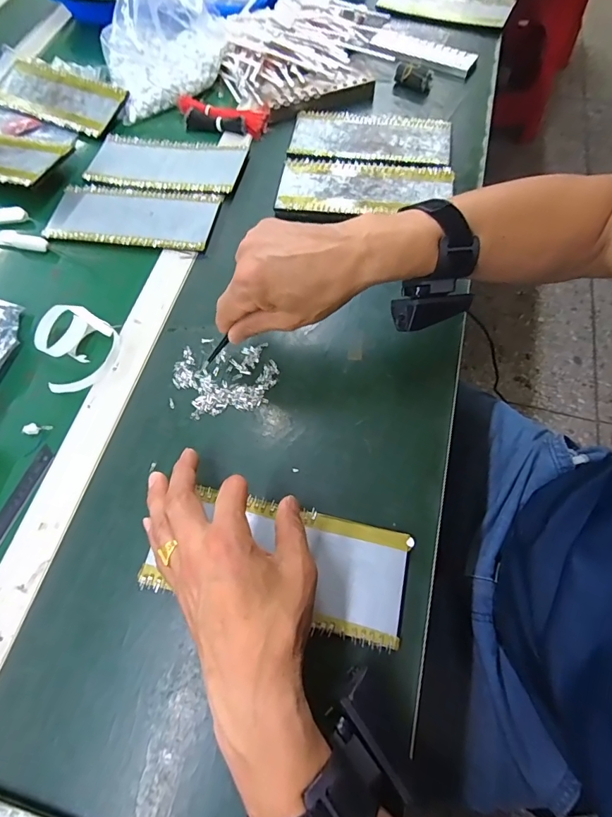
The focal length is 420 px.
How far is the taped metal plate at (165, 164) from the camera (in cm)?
52.8
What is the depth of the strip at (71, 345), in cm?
41.9
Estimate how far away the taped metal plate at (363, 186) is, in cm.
49.2
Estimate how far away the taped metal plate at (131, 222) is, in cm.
49.5
